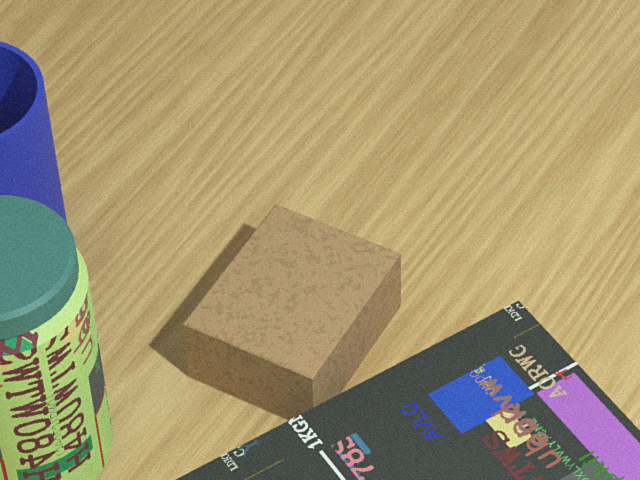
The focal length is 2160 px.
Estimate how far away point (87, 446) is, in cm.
92.7
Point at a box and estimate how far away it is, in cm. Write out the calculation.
Pixel: (293, 314)
Opposite edges: (235, 396), (348, 233)
Span in the image = √((348 − 235)² + (396 − 233)²) = 198 px
Actual span ≈ 9.1 cm
Depth = focal length × actual span / span in the image = 2160 × 9.1 / 198 = 99.3 cm
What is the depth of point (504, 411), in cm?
94.3
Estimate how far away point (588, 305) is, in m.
1.014
